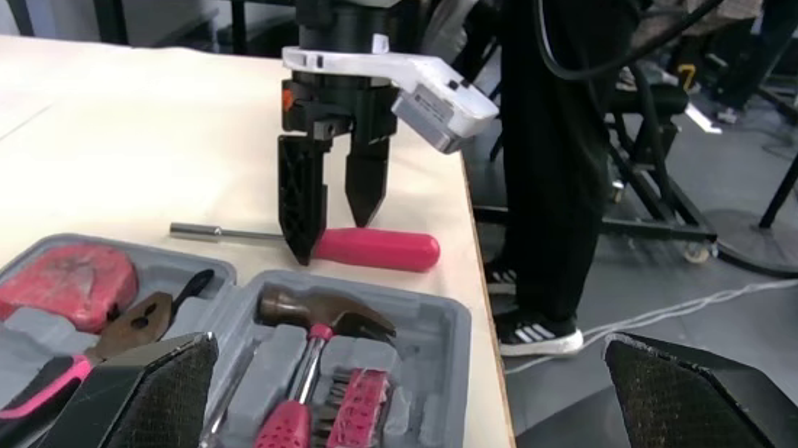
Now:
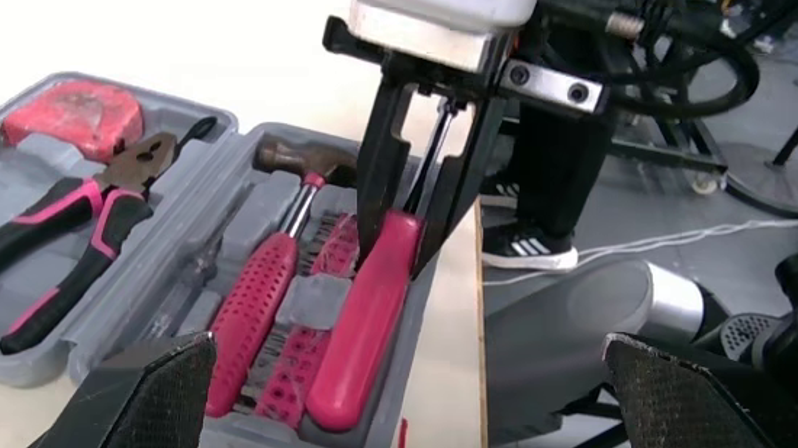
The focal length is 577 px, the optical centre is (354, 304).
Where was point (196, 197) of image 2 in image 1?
hidden
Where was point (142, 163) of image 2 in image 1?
[137, 330]
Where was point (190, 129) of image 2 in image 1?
[186, 285]
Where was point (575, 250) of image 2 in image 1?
[579, 331]
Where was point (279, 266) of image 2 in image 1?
[292, 442]
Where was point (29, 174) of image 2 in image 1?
[17, 353]
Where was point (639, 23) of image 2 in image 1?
moved
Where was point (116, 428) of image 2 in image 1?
on the gripper
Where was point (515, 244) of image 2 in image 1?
[519, 331]
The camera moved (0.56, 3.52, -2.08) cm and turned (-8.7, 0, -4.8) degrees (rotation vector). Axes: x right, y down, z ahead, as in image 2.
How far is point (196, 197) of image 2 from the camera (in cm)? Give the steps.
Match in image 1: hidden, so can't triangulate
Depth by eye ≈ 28.4 cm
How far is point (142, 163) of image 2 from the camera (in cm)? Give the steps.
Match in image 1: (137, 330)
Lens distortion: small
Without the rotation = (137, 330) rotated by (8.7, 0, 4.8) degrees = (138, 224)
Parallax in y = 224 - 163 = 61 px
Pixels from centre = 224 - 304 = -80 px
Depth = (focal length · move down - pixels from centre · move ahead) / parallax = (577 · 3.52 - (-80) · (-2.08)) / 61 = (2031.04 - 166.4) / 61 = 1864.64 / 61 = 30.6 cm
